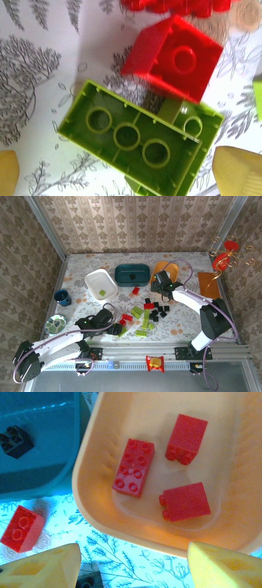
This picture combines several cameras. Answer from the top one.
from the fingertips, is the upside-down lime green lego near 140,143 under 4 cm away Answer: Yes.
